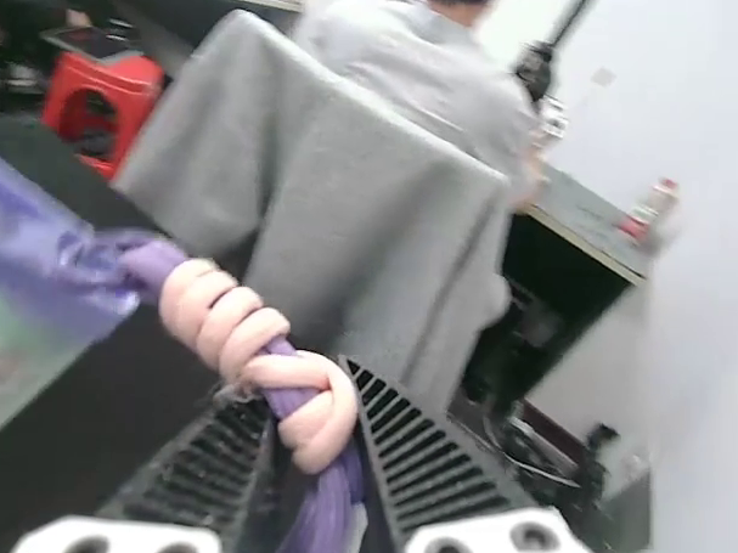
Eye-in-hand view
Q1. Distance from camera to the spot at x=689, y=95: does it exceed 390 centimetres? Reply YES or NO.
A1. NO

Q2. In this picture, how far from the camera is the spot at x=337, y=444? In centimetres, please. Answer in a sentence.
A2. In camera coordinates, the spot at x=337, y=444 has a depth of 10.8 centimetres.

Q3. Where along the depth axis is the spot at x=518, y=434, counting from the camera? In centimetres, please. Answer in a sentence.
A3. Looking through the camera, the spot at x=518, y=434 is about 178.7 centimetres away.

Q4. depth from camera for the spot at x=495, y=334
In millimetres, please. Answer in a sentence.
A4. From where the picture was taken, the spot at x=495, y=334 is about 1809 millimetres away.

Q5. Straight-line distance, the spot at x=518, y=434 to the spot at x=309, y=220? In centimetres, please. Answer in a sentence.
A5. The straight-line distance between the spot at x=518, y=434 and the spot at x=309, y=220 is 130.5 centimetres.

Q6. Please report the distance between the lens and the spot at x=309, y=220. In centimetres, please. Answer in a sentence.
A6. The camera is separated from the spot at x=309, y=220 by 76.6 centimetres.

